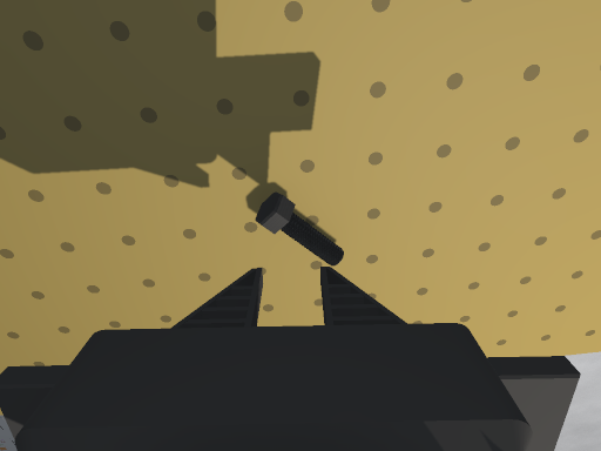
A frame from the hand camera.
**What depth does the camera see the point at column 578, row 183 at?**
176 mm

**What depth does the camera see the bolt near column 283, row 219 at?**
159 mm

**What depth does the camera see the point at column 474, row 4 at?**
129 mm

**What depth does the camera see the point at column 517, row 189 at?**
176 mm

**What depth does the camera see the point at column 591, row 351 at?**
263 mm

**What depth does the camera see the point at column 394, row 113 at?**
150 mm

